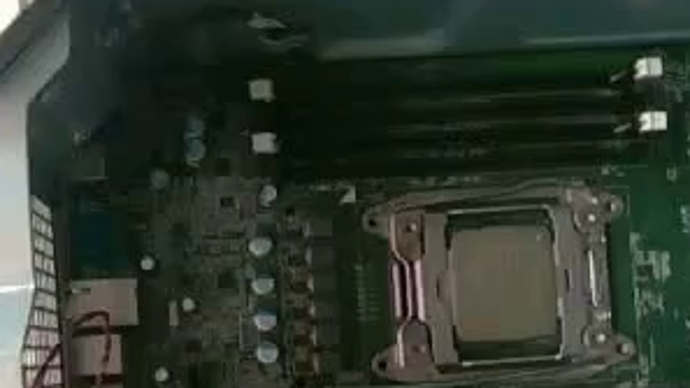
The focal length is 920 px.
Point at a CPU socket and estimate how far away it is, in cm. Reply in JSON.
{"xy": [500, 293], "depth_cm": 35.2}
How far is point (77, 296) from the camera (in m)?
0.326
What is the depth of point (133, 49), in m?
0.324
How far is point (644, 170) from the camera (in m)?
0.362
